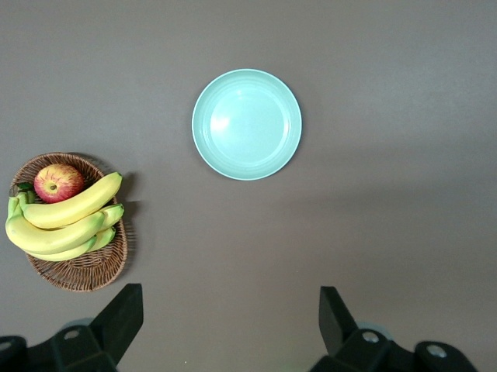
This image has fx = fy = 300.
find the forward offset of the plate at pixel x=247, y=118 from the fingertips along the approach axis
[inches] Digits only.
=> 16.2
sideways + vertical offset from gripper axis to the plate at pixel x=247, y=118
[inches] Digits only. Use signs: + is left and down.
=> (-0.1, -6.3)
